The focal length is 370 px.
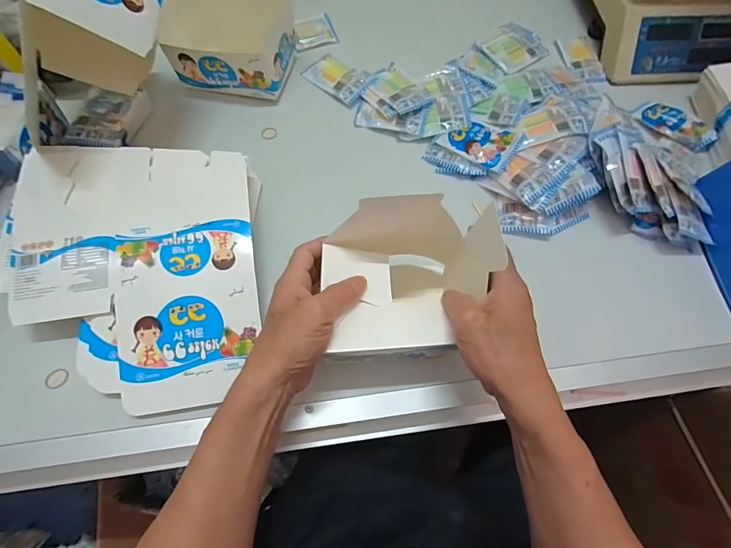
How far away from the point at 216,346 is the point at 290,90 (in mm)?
379

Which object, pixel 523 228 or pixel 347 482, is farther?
pixel 523 228

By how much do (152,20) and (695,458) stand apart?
0.846 meters

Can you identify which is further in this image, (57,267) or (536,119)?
(536,119)

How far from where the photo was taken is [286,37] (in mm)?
517

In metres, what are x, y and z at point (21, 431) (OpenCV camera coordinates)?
(-0.364, 0.167, 0.396)

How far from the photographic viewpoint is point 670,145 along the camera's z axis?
20.56 inches

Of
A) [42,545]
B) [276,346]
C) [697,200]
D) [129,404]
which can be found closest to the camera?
[276,346]

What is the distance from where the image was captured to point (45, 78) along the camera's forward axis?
509 millimetres

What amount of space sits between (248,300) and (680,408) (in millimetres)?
586

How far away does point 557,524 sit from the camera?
26.9 cm

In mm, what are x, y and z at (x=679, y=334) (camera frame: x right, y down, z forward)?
(414, 80, 494)

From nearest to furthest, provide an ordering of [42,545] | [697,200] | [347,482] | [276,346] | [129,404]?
[276,346]
[129,404]
[347,482]
[697,200]
[42,545]

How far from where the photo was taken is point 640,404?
573 mm

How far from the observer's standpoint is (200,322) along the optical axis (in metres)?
0.377

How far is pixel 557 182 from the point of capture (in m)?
0.446

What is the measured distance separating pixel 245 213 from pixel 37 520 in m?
0.925

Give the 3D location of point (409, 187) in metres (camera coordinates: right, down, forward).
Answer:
(0.070, -0.136, 0.591)

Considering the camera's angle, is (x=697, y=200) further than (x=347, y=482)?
Yes

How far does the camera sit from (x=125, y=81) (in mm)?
504

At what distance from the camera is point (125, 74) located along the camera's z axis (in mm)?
502

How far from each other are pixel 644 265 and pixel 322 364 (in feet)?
1.497

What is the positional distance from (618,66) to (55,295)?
789mm
